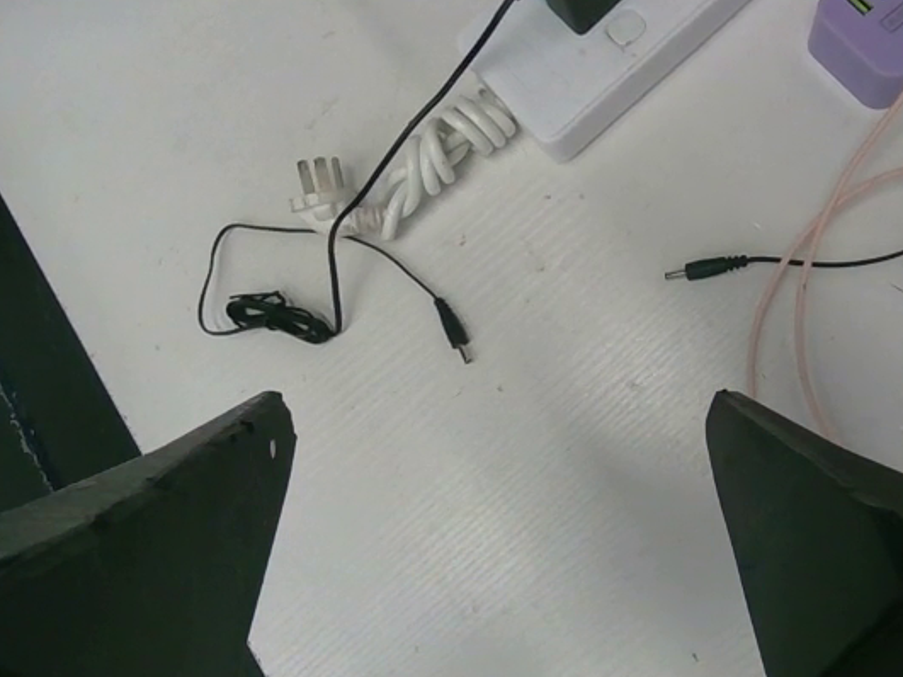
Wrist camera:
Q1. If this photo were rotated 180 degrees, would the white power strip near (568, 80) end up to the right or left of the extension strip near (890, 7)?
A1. Right.

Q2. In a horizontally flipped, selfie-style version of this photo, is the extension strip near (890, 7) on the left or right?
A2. Left.

